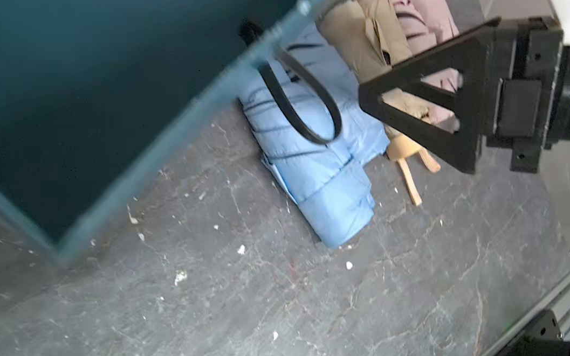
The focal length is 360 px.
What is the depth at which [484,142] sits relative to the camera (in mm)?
188

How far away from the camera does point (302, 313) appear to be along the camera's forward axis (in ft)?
1.03

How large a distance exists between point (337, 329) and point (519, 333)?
29.9 cm

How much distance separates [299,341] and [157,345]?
0.11 m

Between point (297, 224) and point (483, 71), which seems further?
point (297, 224)

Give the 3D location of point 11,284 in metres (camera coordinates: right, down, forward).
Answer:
(-0.164, 0.061, 0.231)

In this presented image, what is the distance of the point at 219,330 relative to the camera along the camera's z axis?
0.913 feet

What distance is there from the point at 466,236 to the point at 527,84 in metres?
0.33

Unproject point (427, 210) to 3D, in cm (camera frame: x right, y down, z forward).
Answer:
(17.5, 3.8, 42.8)

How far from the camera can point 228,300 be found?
288mm

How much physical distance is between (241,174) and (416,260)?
8.68 inches

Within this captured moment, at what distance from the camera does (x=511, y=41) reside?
6.40 inches

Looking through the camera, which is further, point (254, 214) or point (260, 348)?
point (254, 214)

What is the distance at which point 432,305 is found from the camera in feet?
1.28

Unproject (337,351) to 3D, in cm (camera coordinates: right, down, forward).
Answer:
(4.9, 14.9, 32.0)

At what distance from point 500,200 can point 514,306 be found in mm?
143

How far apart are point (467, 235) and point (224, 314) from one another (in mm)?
335

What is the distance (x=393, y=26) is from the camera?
408 mm

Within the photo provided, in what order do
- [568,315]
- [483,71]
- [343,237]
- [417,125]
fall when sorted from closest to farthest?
[483,71]
[417,125]
[343,237]
[568,315]

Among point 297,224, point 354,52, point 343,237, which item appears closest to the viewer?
point 343,237

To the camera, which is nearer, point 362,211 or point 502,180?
point 362,211

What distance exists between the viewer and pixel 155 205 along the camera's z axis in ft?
0.93

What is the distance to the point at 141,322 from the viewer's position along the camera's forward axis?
0.839 feet
